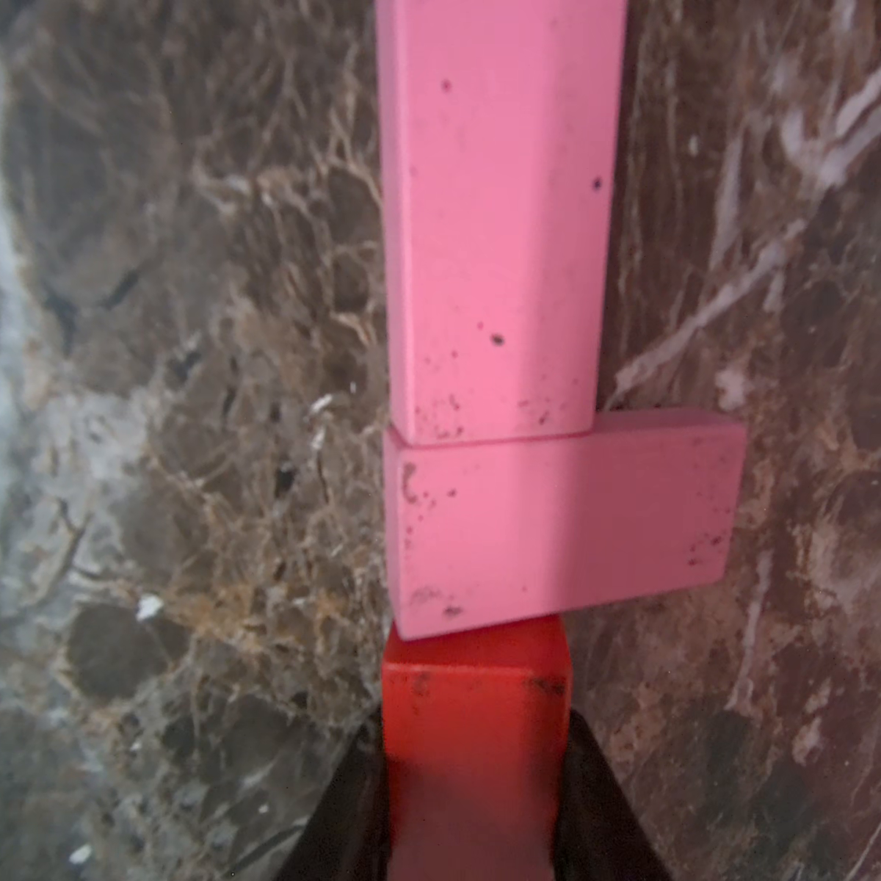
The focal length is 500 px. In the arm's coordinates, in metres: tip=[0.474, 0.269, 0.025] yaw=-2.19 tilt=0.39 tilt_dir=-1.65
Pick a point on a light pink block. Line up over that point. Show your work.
Light pink block: pixel (560, 517)
Going straight down, the gripper lands at: (468, 734)
Offset right in the image ≈ 0.012 m
Offset up in the image ≈ 0.044 m
Image right, in the arm's axes = (cos(yaw), sin(yaw)) = (cos(-2.19), sin(-2.19)) = (-0.580, -0.814)
Image up, in the arm's axes = (-sin(yaw), cos(yaw)) = (0.814, -0.580)
Move = offset right * image right + offset up * image up = 0.012 * (-0.580, -0.814) + 0.044 * (0.814, -0.580) = (0.029, -0.035) m
Target = tip + move = (0.474, 0.269) + (0.029, -0.035) = (0.503, 0.234) m
Distance to move = sqrt(0.029^2 + (-0.035)^2) = 0.045 m
Already lined up (within 0.02 m)? 0.045 >= 0.02, so no
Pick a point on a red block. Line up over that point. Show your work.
Red block: pixel (476, 685)
Going straight down, the gripper lands at: (468, 734)
Offset right in the image ≈ -0.004 m
Offset up in the image ≈ 0.022 m
Image right, in the arm's axes = (cos(yaw), sin(yaw)) = (cos(-2.19), sin(-2.19)) = (-0.580, -0.814)
Image up, in the arm's axes = (-sin(yaw), cos(yaw)) = (0.814, -0.580)
Move = offset right * image right + offset up * image up = -0.004 * (-0.580, -0.814) + 0.022 * (0.814, -0.580) = (0.020, -0.010) m
Target = tip + move = (0.474, 0.269) + (0.020, -0.010) = (0.494, 0.259) m
Distance to move = sqrt(0.020^2 + (-0.010)^2) = 0.022 m
Already lined up (within 0.02 m)? 0.022 >= 0.02, so no
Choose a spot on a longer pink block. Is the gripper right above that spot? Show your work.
Longer pink block: pixel (498, 221)
Going straight down, the gripper lands at: (468, 734)
Offset right in the image ≈ -0.001 m
Offset up in the image ≈ 0.084 m
Image right, in the arm's axes = (cos(yaw), sin(yaw)) = (cos(-2.19), sin(-2.19)) = (-0.580, -0.814)
Image up, in the arm's axes = (-sin(yaw), cos(yaw)) = (0.814, -0.580)
Move = offset right * image right + offset up * image up = -0.001 * (-0.580, -0.814) + 0.084 * (0.814, -0.580) = (0.069, -0.048) m
Target = tip + move = (0.474, 0.269) + (0.069, -0.048) = (0.543, 0.221) m
Distance to move = sqrt(0.069^2 + (-0.048)^2) = 0.084 m
Lined up (within 0.02 m)? 0.084 >= 0.02, so no
